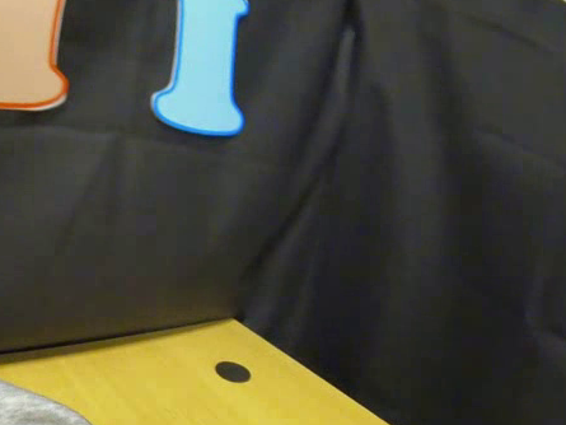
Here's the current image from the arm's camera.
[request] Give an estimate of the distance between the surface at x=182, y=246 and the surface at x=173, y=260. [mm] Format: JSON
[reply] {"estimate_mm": 22}
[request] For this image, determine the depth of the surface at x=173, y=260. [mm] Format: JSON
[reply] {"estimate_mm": 472}
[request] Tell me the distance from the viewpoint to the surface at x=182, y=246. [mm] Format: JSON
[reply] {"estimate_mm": 476}
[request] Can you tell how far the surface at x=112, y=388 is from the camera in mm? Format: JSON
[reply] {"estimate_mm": 368}
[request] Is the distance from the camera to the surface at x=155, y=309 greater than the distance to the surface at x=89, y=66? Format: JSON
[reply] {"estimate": true}
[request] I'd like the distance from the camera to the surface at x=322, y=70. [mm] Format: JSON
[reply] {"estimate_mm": 623}
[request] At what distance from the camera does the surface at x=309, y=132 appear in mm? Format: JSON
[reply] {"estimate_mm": 624}
